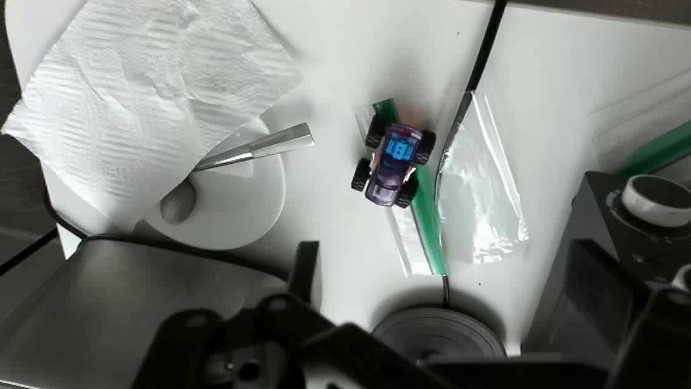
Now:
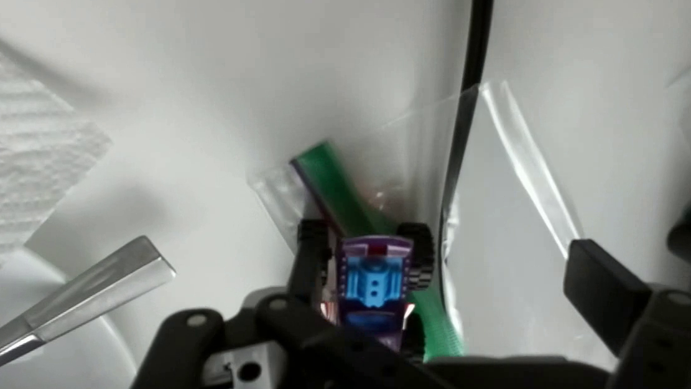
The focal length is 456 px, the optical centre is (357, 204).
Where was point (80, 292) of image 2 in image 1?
[274, 140]
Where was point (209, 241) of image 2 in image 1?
[332, 133]
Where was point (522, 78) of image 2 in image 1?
[503, 91]
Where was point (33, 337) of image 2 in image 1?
[250, 154]
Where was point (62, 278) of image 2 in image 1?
[268, 132]
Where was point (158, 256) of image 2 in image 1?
[308, 133]
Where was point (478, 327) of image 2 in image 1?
[453, 215]
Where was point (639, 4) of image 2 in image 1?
[576, 67]
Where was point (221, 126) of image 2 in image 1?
[350, 81]
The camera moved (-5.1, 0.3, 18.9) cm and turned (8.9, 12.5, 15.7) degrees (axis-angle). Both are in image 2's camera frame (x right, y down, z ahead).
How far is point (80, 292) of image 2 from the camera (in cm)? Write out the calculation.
Match in image 1: (274, 140)
Lens distortion: small
Corrected for the turn = (274, 140) rotated by (-8.9, -12.5, -15.7) degrees = (161, 249)
Shift in x = 161 - 80 = 81 px
Pixels from centre = 161 - 357 = -196 px
Depth = (focal length · move right - pixels from centre · move ahead) / shift = (456 · (-5.1) - (-196) · 18.9) / 81 = (-2325.6 - (-3704.4)) / 81 = 1378.8 / 81 = 17.0 cm
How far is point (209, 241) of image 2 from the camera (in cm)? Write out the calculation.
Match in image 1: (332, 133)
Lens distortion: small
Corrected for the turn = (332, 133) rotated by (-8.9, -12.5, -15.7) degrees = (222, 226)
Shift in y = 226 - 241 = -15 px
Pixels from centre = 226 - 204 = 22 px
Depth = (focal length · move down - pixels from centre · move ahead) / shift = (456 · 0.3 - 22 · 18.9) / (-15) = (136.8 - 415.8) / (-15) = -279 / (-15) = 18.6 cm
